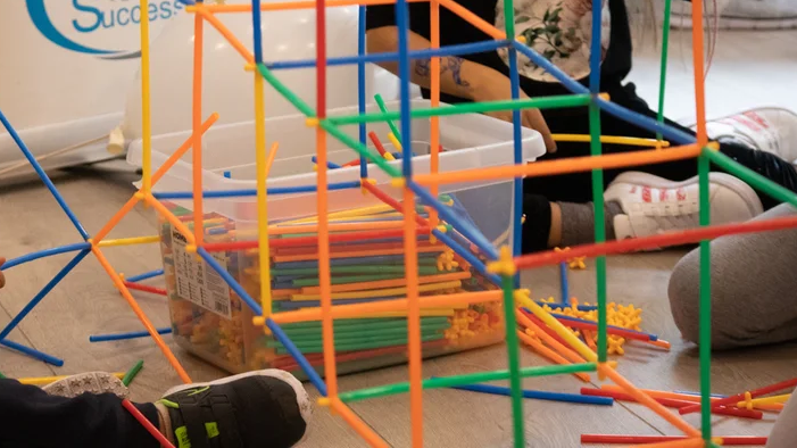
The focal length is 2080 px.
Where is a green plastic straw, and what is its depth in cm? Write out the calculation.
Location: (468, 108)
Opposite edges: (324, 121), (589, 98)
Size in the image = sqrt((589 - 324)^2 + (121 - 98)^2) = 266 px
Physical size: about 19.2 cm
Depth = focal length * physical size / size in the image = 2080 * 19.2 / 266 = 150.1 cm
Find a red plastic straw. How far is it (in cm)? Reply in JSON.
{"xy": [667, 241], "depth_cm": 132.4}
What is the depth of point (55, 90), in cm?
285.3
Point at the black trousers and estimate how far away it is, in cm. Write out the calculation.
Location: (664, 169)
Opposite edges: (524, 180), (791, 165)
Size in the image = sqrt((791 - 524)^2 + (180 - 165)^2) = 267 px
Physical size: about 31.5 cm
Depth = focal length * physical size / size in the image = 2080 * 31.5 / 267 = 245.4 cm
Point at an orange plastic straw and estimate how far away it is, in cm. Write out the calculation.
Location: (563, 166)
Opposite edges: (416, 181), (698, 151)
Size in the image = sqrt((698 - 416)^2 + (181 - 151)^2) = 284 px
Physical size: about 18.9 cm
Depth = focal length * physical size / size in the image = 2080 * 18.9 / 284 = 138.4 cm
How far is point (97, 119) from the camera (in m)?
2.848
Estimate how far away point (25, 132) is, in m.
2.808
